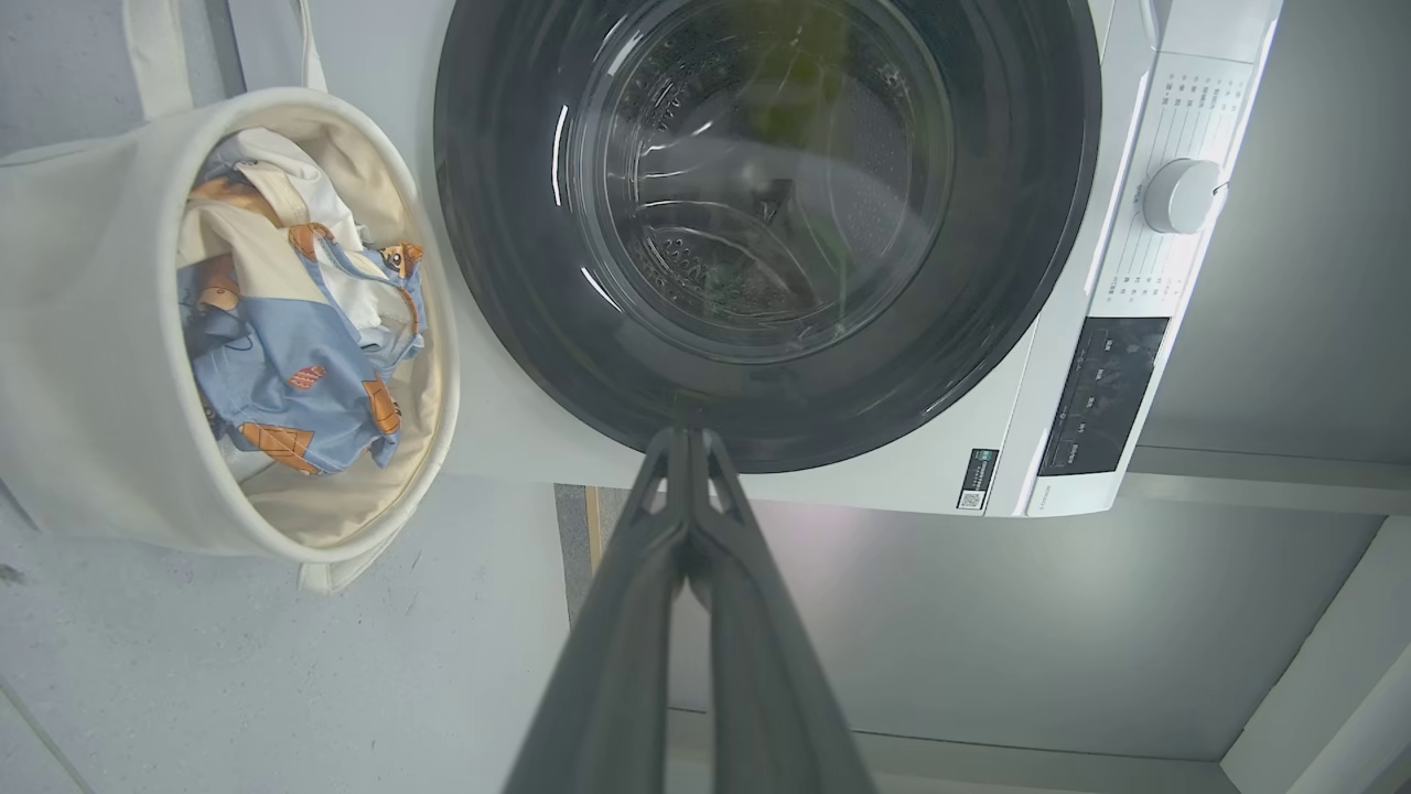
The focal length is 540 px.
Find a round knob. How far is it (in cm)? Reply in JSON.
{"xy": [1178, 196], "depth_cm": 39.6}
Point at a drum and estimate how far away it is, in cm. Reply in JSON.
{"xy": [772, 232], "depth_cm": 47.6}
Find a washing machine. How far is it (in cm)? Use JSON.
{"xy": [1186, 98], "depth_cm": 37.1}
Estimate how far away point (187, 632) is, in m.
0.471
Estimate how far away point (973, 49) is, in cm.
37.3
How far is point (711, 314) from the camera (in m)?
0.498
